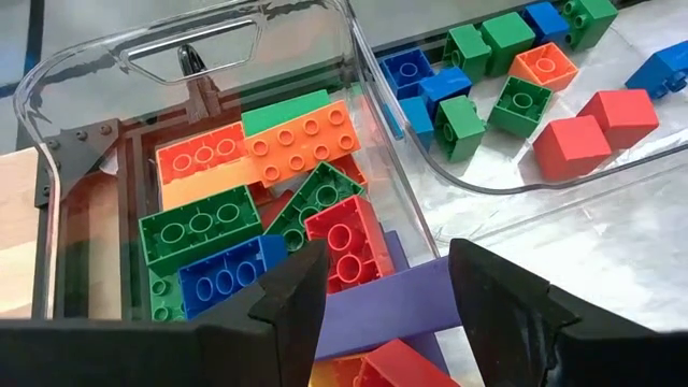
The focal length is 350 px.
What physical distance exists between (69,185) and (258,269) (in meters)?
0.178

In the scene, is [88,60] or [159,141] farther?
[159,141]

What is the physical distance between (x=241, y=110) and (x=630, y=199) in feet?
0.935

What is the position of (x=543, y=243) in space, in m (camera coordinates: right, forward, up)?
(0.129, 0.228, -0.031)

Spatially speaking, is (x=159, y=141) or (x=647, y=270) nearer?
(x=647, y=270)

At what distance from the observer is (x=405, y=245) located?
9.21 inches

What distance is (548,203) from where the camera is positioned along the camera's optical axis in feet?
0.781

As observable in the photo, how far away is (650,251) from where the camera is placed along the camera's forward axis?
22.1cm

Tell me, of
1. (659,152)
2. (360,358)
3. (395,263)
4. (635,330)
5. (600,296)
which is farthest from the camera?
(659,152)

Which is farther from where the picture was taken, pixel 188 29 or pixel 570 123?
pixel 570 123

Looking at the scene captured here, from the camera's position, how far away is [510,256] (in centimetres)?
22.6

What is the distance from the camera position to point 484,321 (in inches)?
3.22

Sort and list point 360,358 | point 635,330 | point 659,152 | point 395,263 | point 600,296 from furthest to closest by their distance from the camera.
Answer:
point 659,152 → point 600,296 → point 395,263 → point 360,358 → point 635,330

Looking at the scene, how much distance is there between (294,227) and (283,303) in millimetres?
141

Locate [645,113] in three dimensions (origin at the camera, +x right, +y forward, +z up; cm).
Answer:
(19.3, 22.3, 5.4)

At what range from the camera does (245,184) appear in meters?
0.221

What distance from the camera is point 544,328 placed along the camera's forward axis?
60 mm

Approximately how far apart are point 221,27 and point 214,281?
0.466 feet

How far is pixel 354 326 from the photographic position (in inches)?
5.42

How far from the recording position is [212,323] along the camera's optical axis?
5.9 cm

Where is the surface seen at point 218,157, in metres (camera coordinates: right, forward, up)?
(-0.091, 0.248, 0.028)

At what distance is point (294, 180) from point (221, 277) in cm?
7.5

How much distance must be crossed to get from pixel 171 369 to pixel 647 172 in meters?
0.310
